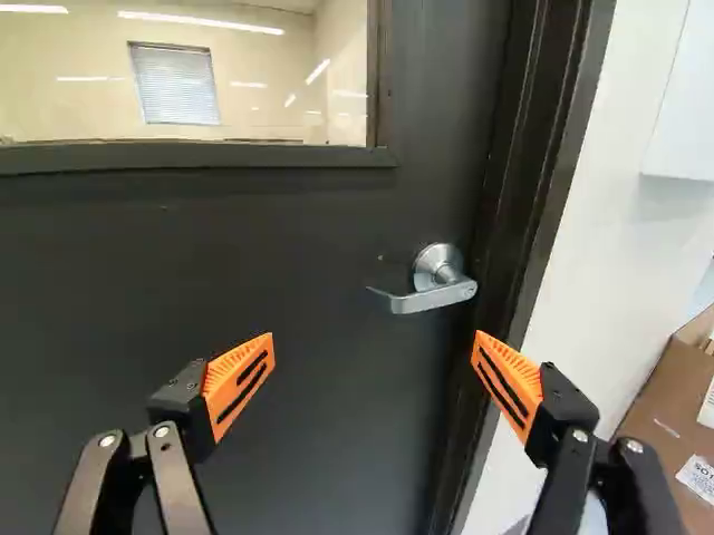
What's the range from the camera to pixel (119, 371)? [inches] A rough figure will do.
About 11 inches from the camera.

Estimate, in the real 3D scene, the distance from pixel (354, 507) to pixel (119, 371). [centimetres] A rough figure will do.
Roughly 52 centimetres.

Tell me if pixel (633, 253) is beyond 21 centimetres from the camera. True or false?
True

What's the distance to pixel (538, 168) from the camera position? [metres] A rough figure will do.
Pixel (538, 168) sits about 0.31 metres away.

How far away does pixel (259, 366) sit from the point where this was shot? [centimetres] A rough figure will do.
Close to 17 centimetres.

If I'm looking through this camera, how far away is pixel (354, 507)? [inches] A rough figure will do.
The camera is 22 inches from pixel (354, 507).

